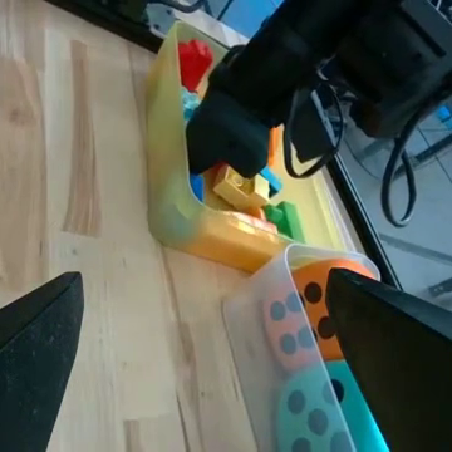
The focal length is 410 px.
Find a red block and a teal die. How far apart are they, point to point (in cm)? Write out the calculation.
Red block: at (193, 50), depth ≈ 42.9 cm
Teal die: at (310, 425), depth ≈ 27.1 cm
Offset across the image ≈ 32.4 cm
Depth offset = 42.9 − 27.1 = 15.8 cm
Total distance = √(offset across the image² + depth offset²) = √(32.4² + 15.8²) = 36.0 cm
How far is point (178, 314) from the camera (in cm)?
31.9
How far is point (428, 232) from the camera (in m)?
3.11
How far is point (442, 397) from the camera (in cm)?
6.8
